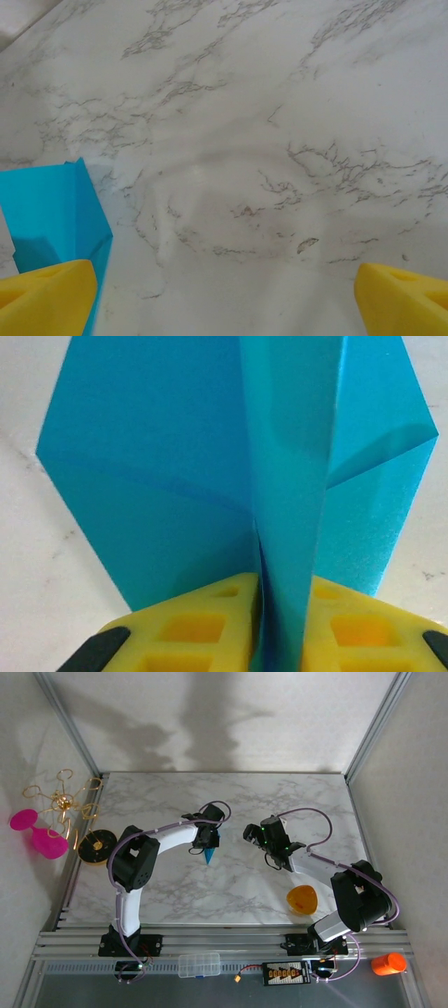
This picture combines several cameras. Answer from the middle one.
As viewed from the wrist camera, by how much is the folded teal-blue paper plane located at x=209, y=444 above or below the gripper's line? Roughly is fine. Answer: 36 millimetres up
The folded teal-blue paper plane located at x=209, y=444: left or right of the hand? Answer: Left
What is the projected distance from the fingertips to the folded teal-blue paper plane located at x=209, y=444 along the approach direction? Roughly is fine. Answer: 14 millimetres
